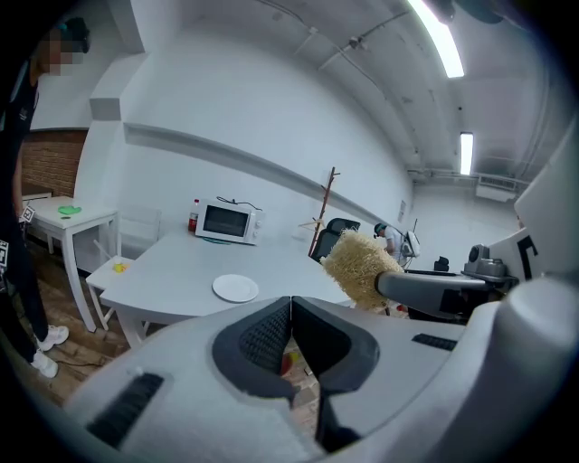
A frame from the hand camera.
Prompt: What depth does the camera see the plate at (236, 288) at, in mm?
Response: 412 millimeters.

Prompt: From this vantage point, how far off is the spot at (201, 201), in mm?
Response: 729 millimeters.

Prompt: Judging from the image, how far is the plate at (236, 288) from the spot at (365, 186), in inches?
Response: 89.3 inches.

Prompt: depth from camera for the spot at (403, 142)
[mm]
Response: 1985 millimeters.

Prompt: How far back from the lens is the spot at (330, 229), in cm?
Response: 131.4 centimeters.

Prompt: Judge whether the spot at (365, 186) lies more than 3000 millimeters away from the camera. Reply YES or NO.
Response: NO.

